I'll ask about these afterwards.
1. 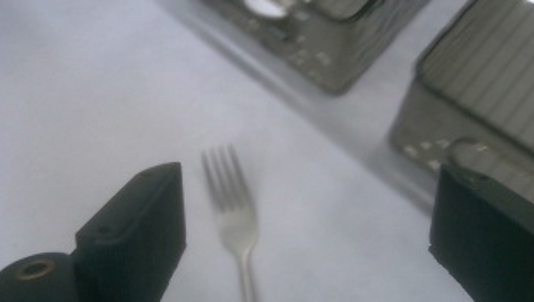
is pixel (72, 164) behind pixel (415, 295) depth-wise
Yes

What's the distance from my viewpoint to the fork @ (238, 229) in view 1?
22.2 cm

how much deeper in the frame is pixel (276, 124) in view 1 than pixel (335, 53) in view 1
4.7 cm

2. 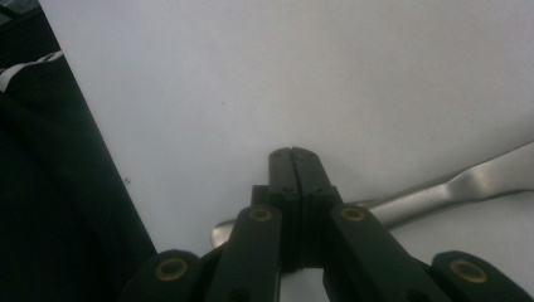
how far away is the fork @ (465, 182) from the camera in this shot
9.2 cm

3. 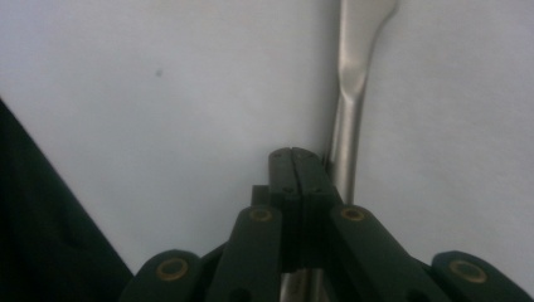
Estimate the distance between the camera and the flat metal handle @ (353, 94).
10.9 cm

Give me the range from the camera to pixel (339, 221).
6.7 cm

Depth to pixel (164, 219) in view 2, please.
11.6 cm

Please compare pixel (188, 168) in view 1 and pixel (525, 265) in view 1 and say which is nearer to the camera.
Pixel (525, 265) in view 1

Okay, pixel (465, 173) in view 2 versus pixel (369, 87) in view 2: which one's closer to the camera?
Pixel (465, 173) in view 2

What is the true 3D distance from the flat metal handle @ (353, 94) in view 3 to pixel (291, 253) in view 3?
6.6 cm

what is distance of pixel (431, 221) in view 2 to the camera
10.3 cm

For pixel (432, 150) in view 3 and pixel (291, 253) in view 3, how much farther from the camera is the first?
3.4 cm

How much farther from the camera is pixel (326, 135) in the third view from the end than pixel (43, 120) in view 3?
12.3 cm

